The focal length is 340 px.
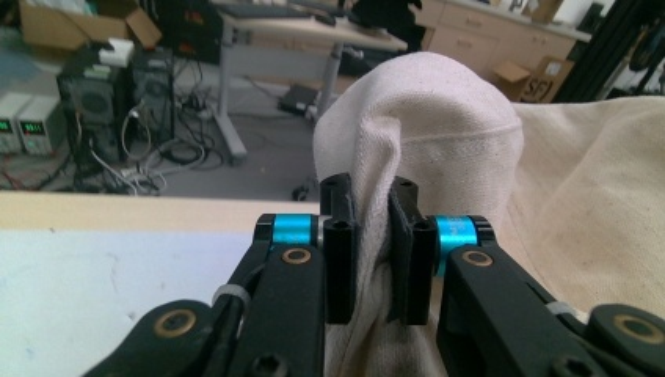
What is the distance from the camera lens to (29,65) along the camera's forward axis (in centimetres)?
184.5

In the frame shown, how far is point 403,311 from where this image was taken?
0.09 m

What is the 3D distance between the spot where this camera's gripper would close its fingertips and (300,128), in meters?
1.97

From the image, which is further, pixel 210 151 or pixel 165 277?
pixel 210 151

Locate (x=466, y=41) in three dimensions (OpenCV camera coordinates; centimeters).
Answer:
(103.9, -113.8, 263.0)

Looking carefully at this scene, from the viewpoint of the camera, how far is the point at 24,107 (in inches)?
52.12

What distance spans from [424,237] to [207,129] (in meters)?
1.84

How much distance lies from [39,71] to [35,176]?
92.8 cm

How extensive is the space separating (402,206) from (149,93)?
1.61 m

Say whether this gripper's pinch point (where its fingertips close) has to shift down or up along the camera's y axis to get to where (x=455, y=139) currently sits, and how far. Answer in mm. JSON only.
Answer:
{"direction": "up", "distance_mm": 25}

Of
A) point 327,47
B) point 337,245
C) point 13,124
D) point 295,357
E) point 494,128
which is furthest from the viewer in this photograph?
point 327,47

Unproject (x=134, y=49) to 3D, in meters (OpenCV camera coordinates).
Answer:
(-0.842, -0.588, 1.433)

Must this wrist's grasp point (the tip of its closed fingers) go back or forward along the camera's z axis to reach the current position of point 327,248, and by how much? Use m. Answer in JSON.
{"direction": "back", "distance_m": 0.032}

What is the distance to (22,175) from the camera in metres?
1.26

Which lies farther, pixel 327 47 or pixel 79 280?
pixel 327 47

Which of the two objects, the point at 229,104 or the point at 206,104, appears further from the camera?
the point at 229,104

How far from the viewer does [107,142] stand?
1.31 m

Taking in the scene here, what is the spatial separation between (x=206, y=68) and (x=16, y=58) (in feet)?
3.37

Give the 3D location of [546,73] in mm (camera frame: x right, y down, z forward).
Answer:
(1602, -864, 2532)

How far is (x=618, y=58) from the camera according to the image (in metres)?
1.01

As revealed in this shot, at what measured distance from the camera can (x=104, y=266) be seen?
11.34 inches

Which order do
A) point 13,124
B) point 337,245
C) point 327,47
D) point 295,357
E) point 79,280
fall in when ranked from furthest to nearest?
point 327,47
point 13,124
point 79,280
point 337,245
point 295,357

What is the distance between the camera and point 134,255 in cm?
30.3

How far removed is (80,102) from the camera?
1206mm

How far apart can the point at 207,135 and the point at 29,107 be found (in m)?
0.69

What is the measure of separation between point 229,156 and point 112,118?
491 millimetres

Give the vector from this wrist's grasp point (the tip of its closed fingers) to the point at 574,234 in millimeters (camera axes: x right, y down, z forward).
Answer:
(116, 17, 62)
